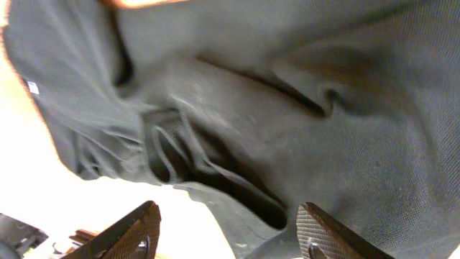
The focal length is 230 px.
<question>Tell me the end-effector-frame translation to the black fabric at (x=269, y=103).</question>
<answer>right 0.023 m, then up 0.030 m, then forward 0.052 m</answer>
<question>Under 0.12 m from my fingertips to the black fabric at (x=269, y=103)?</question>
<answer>yes</answer>
